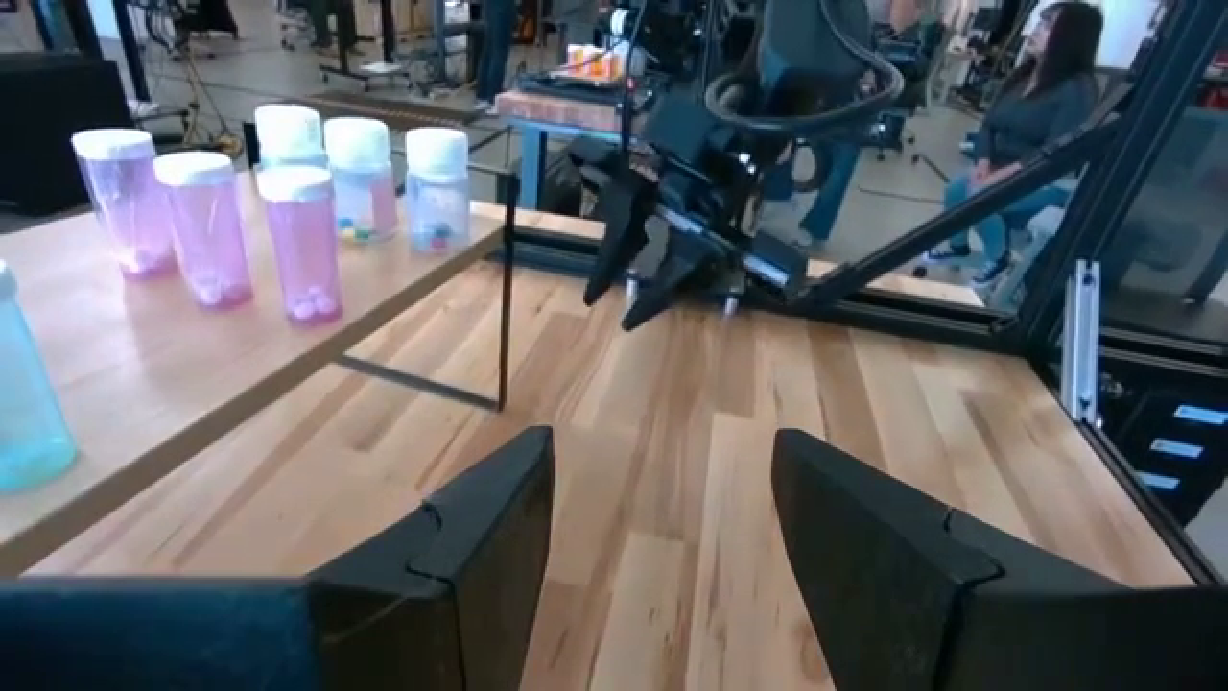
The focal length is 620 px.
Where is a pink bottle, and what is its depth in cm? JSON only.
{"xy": [296, 185], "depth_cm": 26.1}
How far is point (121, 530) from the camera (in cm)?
33.6
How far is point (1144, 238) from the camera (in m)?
2.035
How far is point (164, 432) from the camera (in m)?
0.201
